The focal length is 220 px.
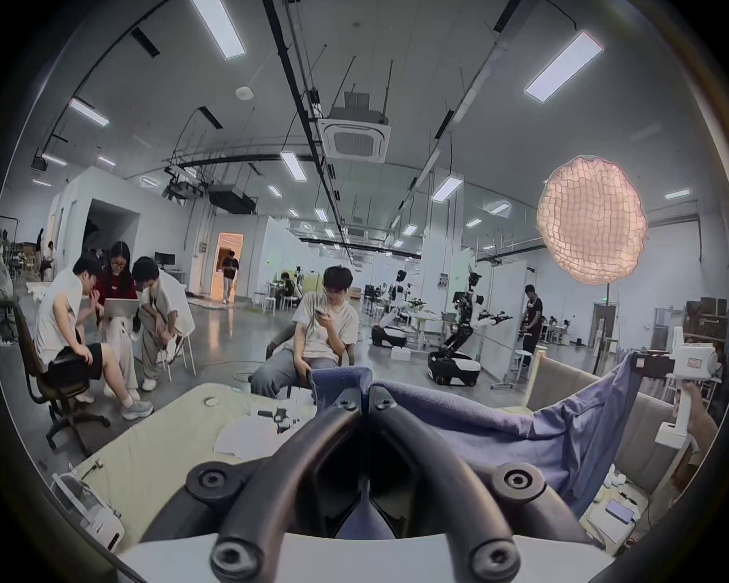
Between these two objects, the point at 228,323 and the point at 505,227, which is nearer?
the point at 228,323

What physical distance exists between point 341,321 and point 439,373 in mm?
1688

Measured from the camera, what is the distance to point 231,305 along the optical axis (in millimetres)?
5798

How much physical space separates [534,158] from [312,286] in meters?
7.86

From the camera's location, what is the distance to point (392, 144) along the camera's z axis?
16.867ft

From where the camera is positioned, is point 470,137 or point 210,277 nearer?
point 470,137

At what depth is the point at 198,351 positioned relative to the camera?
7.806ft

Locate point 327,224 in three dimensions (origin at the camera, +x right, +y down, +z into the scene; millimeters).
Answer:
(-1410, -2565, 8102)

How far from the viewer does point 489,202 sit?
6.60 m

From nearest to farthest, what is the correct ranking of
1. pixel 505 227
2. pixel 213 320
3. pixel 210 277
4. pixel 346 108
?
pixel 346 108, pixel 213 320, pixel 210 277, pixel 505 227

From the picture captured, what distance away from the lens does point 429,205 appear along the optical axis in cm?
622.1

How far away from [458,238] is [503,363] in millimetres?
4330

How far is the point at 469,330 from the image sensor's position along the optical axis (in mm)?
2675

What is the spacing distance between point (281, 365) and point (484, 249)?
9157mm

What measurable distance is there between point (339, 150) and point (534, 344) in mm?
4859

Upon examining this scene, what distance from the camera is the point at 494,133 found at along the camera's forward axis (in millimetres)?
3597

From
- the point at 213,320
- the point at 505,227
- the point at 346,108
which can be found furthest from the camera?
the point at 505,227

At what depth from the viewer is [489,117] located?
3179 millimetres

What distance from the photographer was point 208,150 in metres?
5.16

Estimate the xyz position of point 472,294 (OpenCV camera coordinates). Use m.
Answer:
(1.371, 0.035, 2.585)

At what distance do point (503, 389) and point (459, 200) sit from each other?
561.9 cm

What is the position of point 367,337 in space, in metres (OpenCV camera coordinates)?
(0.074, 0.980, 4.576)

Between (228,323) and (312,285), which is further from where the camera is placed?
(312,285)
